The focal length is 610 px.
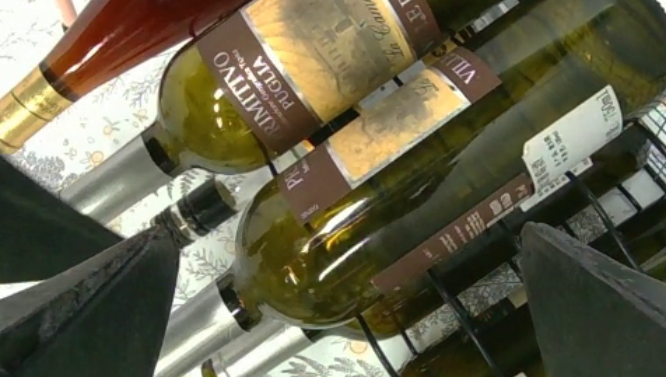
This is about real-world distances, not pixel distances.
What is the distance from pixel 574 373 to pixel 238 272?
18.2 cm

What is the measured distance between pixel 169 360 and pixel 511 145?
178 mm

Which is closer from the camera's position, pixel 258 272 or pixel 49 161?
pixel 258 272

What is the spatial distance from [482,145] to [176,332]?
16.0 cm

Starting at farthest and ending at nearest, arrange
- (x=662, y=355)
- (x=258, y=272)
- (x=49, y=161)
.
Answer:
(x=49, y=161)
(x=258, y=272)
(x=662, y=355)

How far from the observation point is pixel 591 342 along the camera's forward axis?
4.15 inches

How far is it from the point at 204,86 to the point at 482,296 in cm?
19.8

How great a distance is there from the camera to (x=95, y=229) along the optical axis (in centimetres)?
25.0

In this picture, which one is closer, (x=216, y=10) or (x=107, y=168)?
(x=107, y=168)

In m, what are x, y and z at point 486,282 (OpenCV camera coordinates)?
(0.089, 0.054, 0.350)

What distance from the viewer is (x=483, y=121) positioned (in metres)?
0.242

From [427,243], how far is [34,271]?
6.40 inches

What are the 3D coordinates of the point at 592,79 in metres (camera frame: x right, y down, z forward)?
(0.105, -0.044, 0.239)

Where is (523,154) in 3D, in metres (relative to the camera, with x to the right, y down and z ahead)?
(0.078, -0.014, 0.244)

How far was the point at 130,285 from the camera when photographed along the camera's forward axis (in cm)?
12.0

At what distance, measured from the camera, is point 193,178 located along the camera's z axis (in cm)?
47.7

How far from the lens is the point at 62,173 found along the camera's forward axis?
51.6 centimetres

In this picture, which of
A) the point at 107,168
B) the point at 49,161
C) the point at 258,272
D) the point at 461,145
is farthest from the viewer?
the point at 49,161

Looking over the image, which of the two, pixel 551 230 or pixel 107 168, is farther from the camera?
pixel 107 168

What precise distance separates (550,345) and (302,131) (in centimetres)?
18.9

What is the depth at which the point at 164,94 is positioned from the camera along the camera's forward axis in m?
0.301

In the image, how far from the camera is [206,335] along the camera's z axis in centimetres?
27.7

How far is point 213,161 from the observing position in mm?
302
